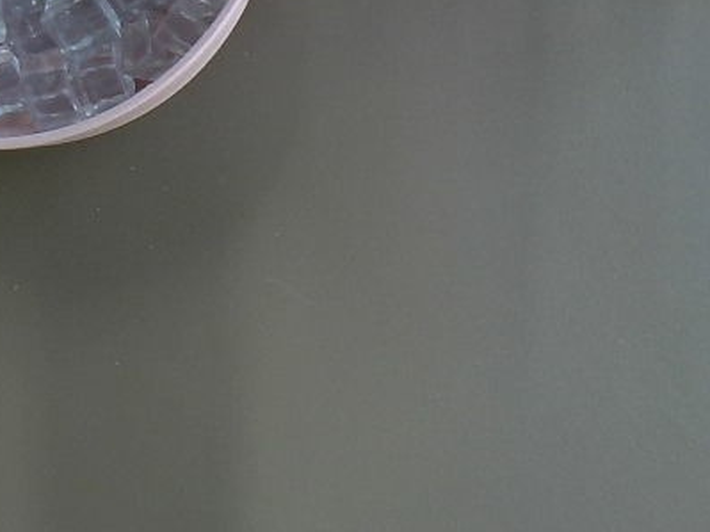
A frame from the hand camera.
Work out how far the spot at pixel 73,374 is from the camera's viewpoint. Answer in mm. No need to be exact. Roughly 370 mm.
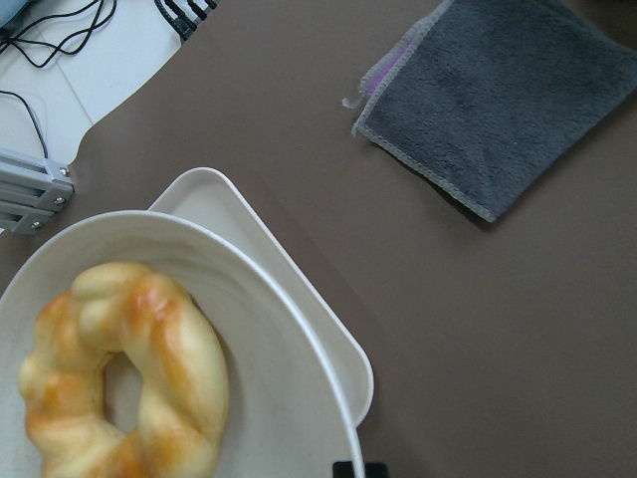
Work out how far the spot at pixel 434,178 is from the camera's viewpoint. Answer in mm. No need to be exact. Roughly 302 mm.
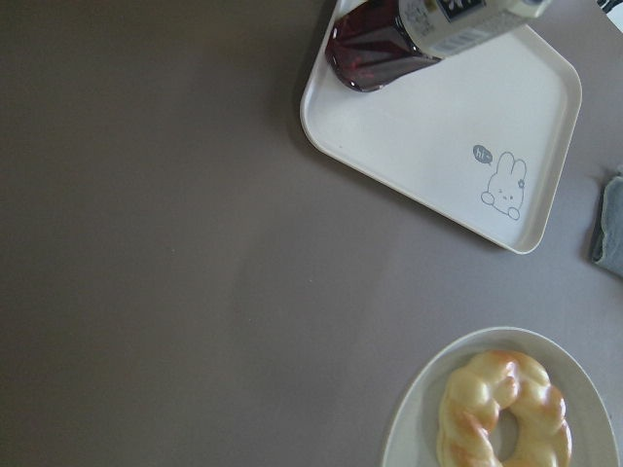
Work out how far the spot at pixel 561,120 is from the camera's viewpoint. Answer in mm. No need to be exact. Roughly 513 mm.
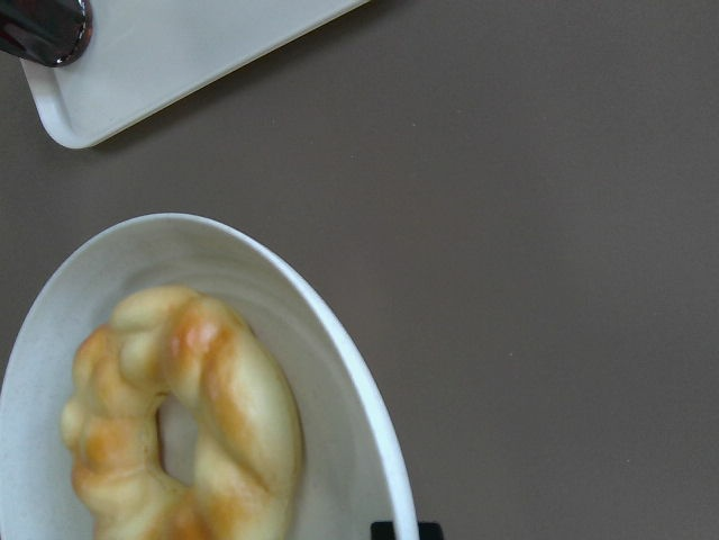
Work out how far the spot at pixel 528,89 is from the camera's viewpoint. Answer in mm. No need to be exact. Roughly 287 mm.
